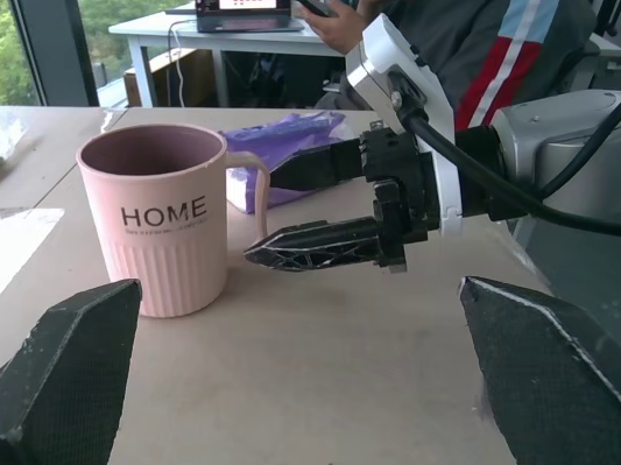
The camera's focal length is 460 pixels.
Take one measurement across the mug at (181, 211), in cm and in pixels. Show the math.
True span ≈ 12.5 cm
Endpoints: (157, 123), (207, 304)
Apparent span = √((207 - 157)² + (304 - 123)²) = 188 px
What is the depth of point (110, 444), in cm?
8.1
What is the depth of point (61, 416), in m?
0.064
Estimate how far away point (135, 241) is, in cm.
25.6
